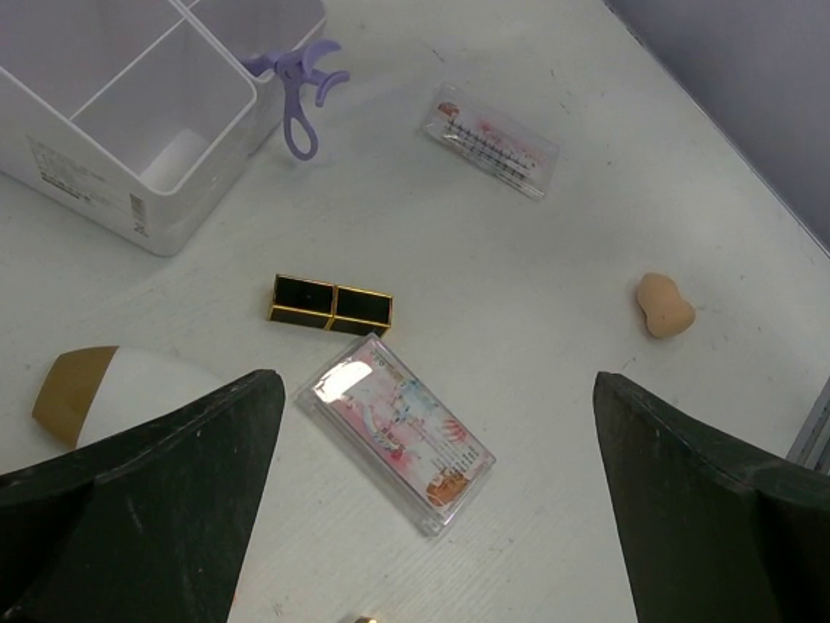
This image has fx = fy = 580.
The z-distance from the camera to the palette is 34.7 centimetres.
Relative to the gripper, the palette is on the left.
